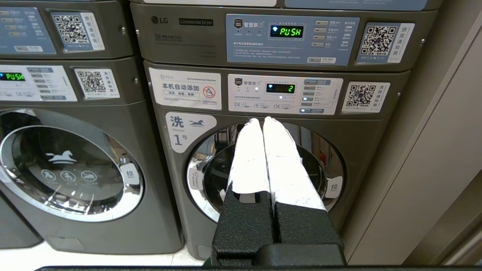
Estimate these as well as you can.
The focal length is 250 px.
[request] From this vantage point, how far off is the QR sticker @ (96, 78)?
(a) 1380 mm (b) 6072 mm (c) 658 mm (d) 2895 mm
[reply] (c) 658 mm
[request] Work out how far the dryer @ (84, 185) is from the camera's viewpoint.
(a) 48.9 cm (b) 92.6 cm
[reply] (b) 92.6 cm
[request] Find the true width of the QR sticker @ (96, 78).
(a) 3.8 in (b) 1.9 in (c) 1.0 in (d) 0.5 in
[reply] (a) 3.8 in
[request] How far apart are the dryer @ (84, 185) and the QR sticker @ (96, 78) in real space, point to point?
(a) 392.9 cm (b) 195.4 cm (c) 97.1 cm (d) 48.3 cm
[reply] (d) 48.3 cm
